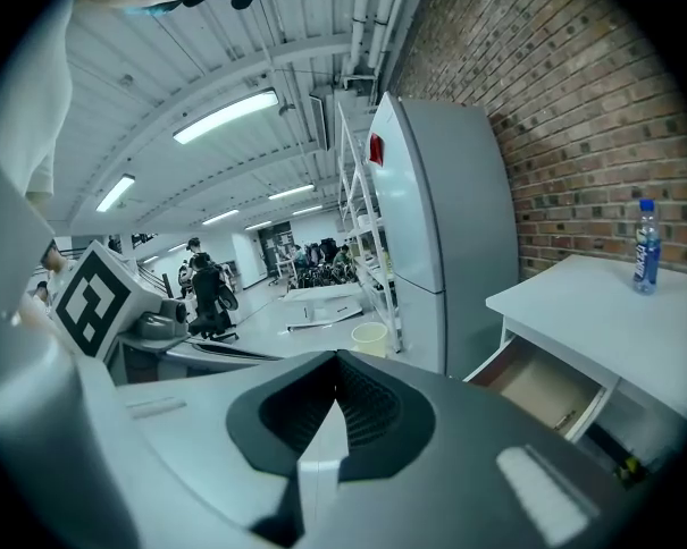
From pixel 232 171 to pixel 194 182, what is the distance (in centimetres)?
86.0

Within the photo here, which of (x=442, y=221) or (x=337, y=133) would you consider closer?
(x=442, y=221)

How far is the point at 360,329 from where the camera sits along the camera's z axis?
4.413ft

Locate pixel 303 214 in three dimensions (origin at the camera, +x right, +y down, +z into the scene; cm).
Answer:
(-86.6, -130.4, 358.8)

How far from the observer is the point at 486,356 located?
73.9 centimetres

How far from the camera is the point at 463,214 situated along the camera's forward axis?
23.34 inches

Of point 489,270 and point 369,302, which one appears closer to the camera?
point 489,270

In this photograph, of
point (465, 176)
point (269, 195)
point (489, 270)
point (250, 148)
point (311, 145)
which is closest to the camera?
point (465, 176)

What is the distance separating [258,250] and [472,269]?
3.961 meters

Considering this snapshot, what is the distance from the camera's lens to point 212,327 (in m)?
1.680

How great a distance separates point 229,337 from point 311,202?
303.7 centimetres

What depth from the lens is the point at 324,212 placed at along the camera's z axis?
3605mm

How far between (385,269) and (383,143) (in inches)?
30.84

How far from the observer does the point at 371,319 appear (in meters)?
1.978

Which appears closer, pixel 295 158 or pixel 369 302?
pixel 369 302

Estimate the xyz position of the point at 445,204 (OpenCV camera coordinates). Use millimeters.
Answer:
(393, -265, 580)

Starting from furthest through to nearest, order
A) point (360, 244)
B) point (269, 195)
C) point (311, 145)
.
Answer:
point (269, 195)
point (311, 145)
point (360, 244)

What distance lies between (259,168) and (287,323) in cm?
279.6

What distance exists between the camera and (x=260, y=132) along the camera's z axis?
196.4 cm

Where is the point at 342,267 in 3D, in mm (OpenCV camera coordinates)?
(-22, -151, 3492)

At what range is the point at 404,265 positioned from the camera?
890 mm

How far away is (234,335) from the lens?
2.095 meters

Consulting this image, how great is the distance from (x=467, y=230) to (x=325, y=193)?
348.4 cm
